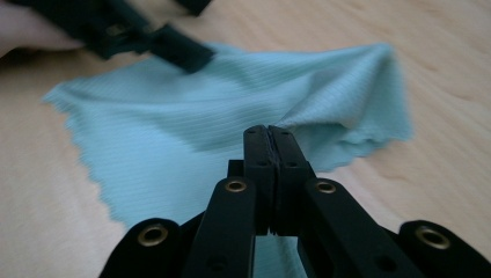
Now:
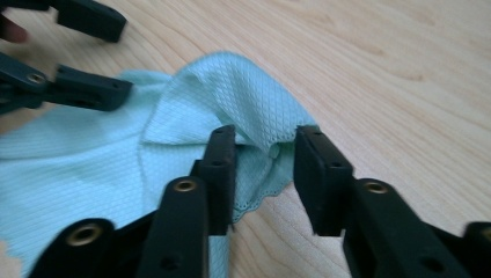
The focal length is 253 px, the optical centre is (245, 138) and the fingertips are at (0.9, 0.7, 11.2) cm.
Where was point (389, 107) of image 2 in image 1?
[436, 117]
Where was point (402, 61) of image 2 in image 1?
[454, 81]
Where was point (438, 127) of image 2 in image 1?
[480, 144]
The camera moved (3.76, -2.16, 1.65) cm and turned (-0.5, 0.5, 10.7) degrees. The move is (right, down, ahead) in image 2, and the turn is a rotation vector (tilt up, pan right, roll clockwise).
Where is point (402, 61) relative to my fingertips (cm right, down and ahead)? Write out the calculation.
In image 1: (454, 81)
Lens distortion: small
With the camera's turn undone = (454, 81) rotated by (0.5, -0.5, -10.7) degrees = (437, 42)
Parallax in x = 437 - 402 = 35 px
Pixels from centre = 437 - 245 = 192 px
Depth = (focal length · move right - pixels from centre · move ahead) / parallax = (253 · 3.76 - 192 · 1.65) / 35 = (951.28 - 316.8) / 35 = 634.48 / 35 = 18.1 cm
Right of the camera ≈ 11.4 cm
Down from the camera ≈ -5.6 cm
From the fingertips = (right, down, depth) - fingertips = (11.4, -5.6, 18.1) - (0.9, 0.7, 11.2) = (10.5, -6.3, 6.9) cm
If I closed now, would that point be between the fingertips? no
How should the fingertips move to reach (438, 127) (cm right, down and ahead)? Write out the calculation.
In image 1: (480, 144)
Lens distortion: small
With the camera's turn undone = (480, 144) rotated by (0.5, -0.5, -10.7) degrees = (473, 99)
Parallax in x = 473 - 438 = 35 px
Pixels from centre = 473 - 245 = 228 px
Depth = (focal length · move right - pixels from centre · move ahead) / parallax = (253 · 3.76 - 228 · 1.65) / 35 = (951.28 - 376.2) / 35 = 575.08 / 35 = 16.4 cm
Right of the camera ≈ 12.7 cm
Down from the camera ≈ -0.7 cm
From the fingertips = (right, down, depth) - fingertips = (12.7, -0.7, 16.4) - (0.9, 0.7, 11.2) = (11.8, -1.4, 5.2) cm
If I closed now, would that point be between the fingertips? no
